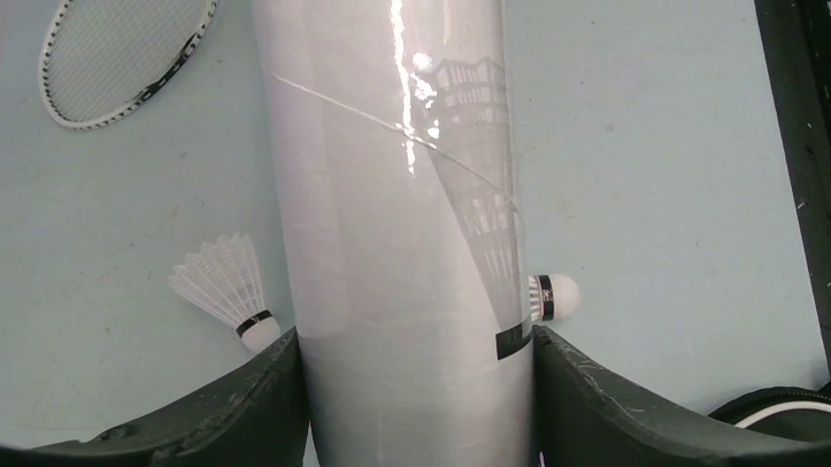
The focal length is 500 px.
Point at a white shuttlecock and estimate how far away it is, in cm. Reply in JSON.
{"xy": [554, 290], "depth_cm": 27.5}
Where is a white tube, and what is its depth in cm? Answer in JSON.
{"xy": [385, 74], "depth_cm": 10.3}
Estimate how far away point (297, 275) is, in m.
0.120
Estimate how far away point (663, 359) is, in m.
0.271
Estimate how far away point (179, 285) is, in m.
0.338
